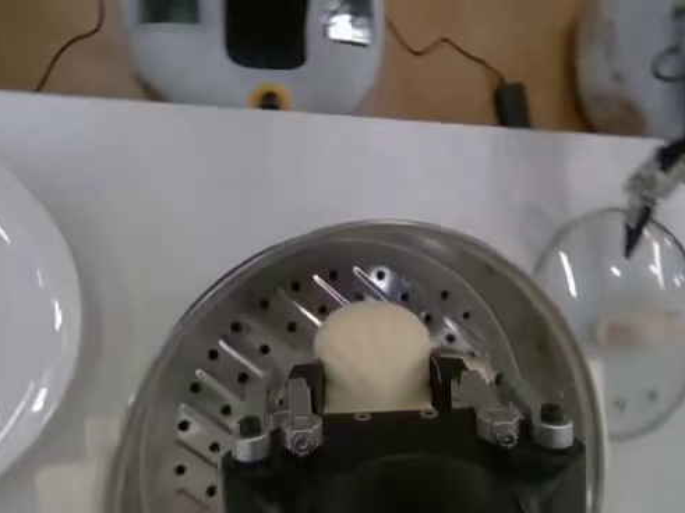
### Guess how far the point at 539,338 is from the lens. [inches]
12.7

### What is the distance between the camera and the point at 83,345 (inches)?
16.3

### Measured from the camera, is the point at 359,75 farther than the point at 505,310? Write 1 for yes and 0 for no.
1

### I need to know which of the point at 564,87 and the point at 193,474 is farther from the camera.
point at 564,87

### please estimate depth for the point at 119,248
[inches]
16.7

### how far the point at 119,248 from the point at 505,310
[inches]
13.4

